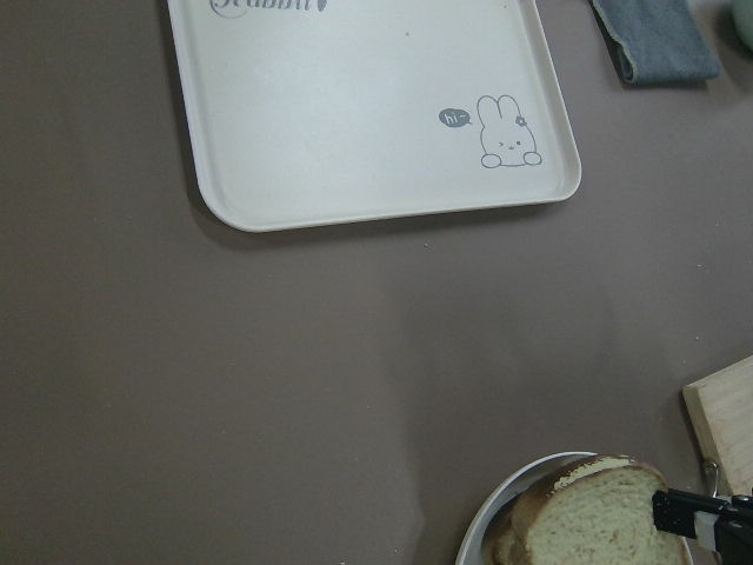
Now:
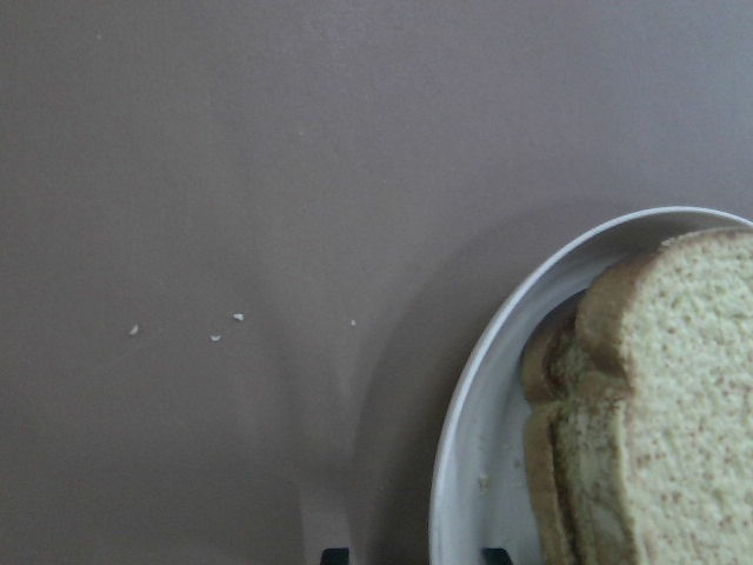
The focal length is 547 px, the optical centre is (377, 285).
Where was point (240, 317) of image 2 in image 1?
out of view
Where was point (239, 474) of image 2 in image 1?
out of view
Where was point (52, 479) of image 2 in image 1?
out of view
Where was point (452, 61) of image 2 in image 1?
[439, 408]
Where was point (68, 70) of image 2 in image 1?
[277, 473]
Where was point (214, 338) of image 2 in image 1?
out of view
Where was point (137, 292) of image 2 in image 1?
out of view
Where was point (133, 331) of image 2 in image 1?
out of view
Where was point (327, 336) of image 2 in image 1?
out of view
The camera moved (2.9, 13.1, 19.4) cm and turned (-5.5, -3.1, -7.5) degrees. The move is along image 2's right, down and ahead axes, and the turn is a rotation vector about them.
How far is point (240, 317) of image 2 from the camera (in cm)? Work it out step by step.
Match in image 1: out of view, so can't triangulate
Estimated depth ≈ 15.6 cm
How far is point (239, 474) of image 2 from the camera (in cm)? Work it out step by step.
Match in image 1: out of view, so can't triangulate
Estimated depth ≈ 15.3 cm
